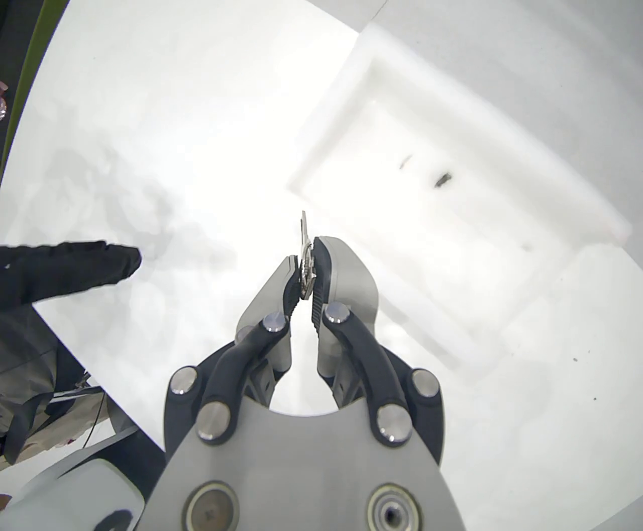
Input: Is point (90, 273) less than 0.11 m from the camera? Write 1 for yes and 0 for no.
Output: 0
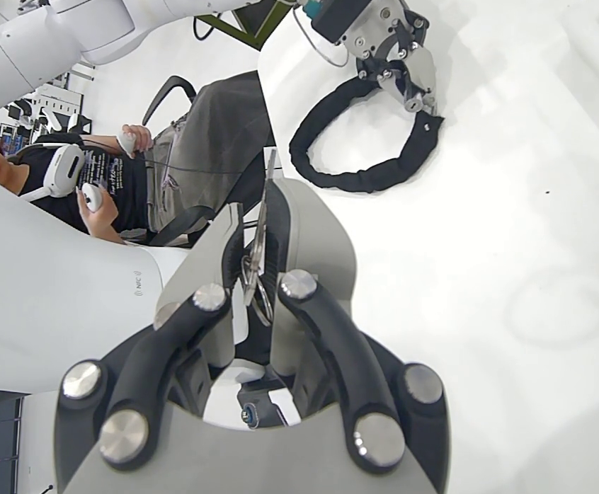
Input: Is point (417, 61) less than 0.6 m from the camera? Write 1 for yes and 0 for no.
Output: 1
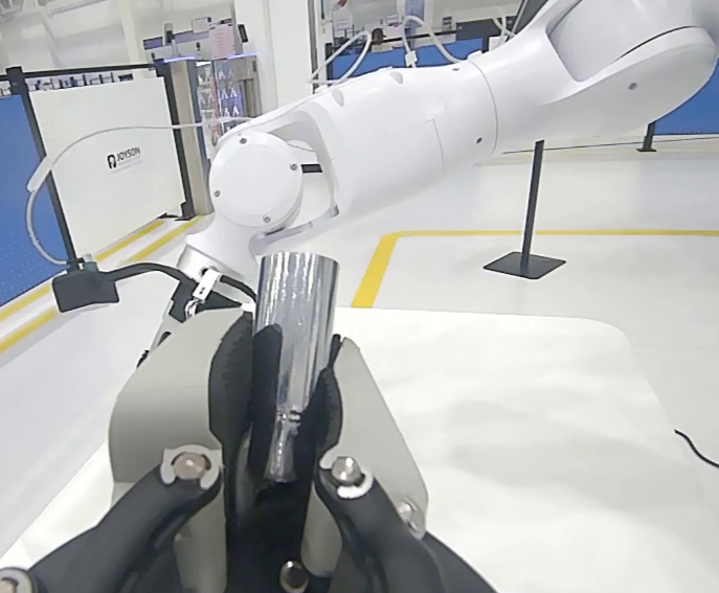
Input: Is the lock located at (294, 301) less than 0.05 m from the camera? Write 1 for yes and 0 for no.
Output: 0
